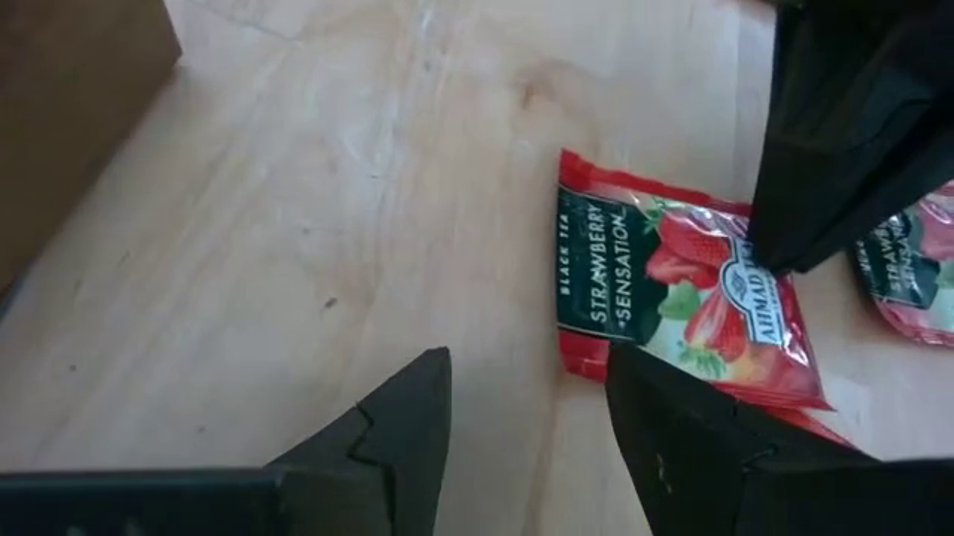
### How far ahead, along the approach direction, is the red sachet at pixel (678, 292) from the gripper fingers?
The approach-axis offset between the TCP and the red sachet at pixel (678, 292) is 2.5 cm.

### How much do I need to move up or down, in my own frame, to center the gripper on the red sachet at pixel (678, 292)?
Measured in the wrist cam image, the red sachet at pixel (678, 292)'s vertical distance from the end effector's aim line is 0.6 cm up.

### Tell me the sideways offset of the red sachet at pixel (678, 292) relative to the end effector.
For the fingers to line up with the red sachet at pixel (678, 292), the hand should shift 4.4 cm right.

